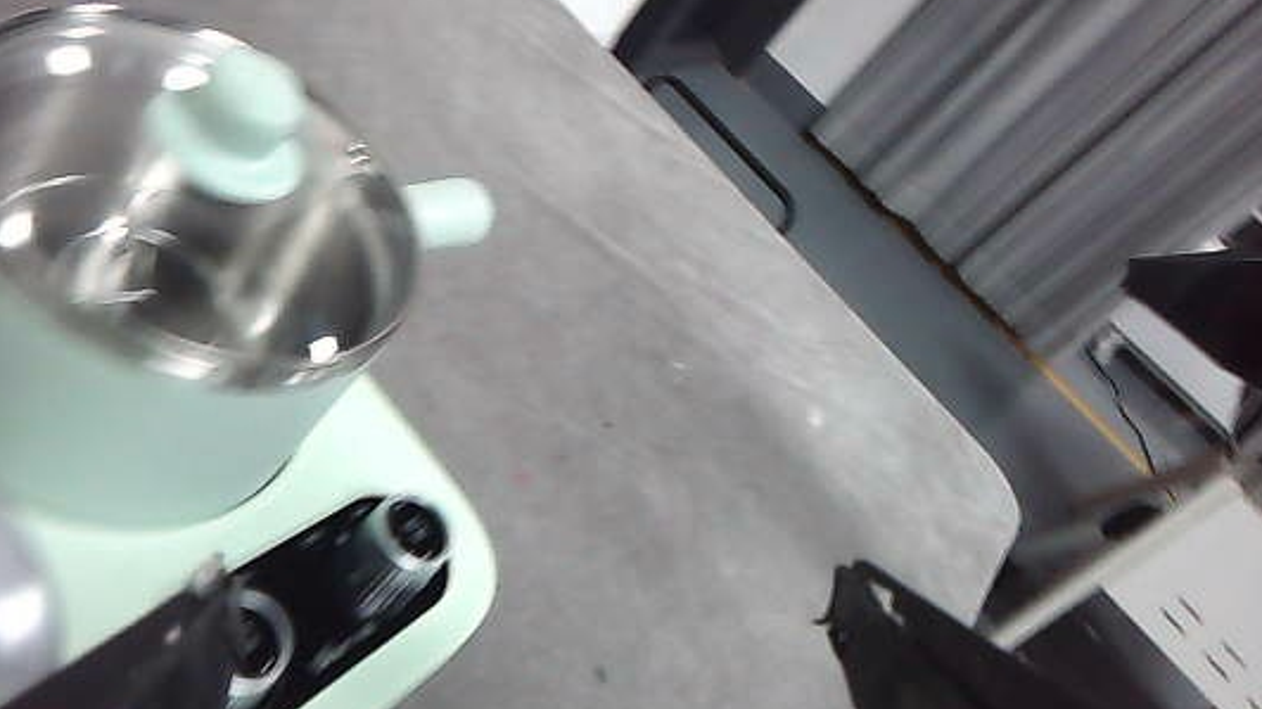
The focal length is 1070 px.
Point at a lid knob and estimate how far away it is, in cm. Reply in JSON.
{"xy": [228, 129], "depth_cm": 32.7}
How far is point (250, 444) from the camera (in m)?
0.346
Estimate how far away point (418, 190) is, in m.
0.470
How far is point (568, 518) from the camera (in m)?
0.567
